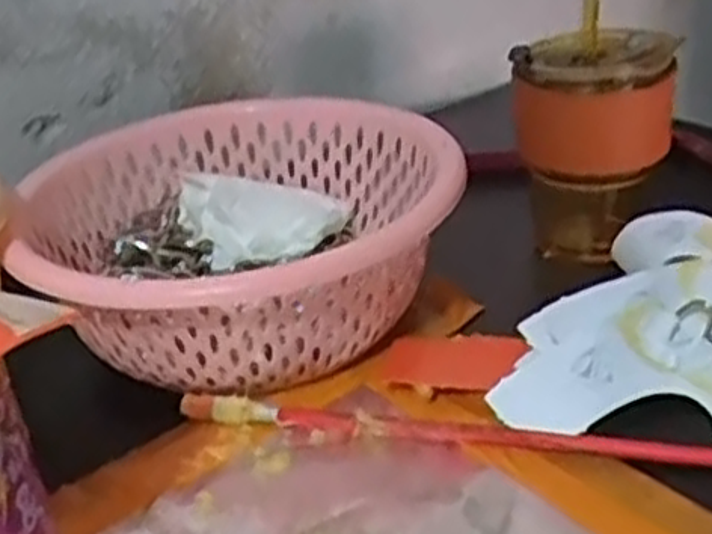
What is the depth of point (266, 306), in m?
0.49
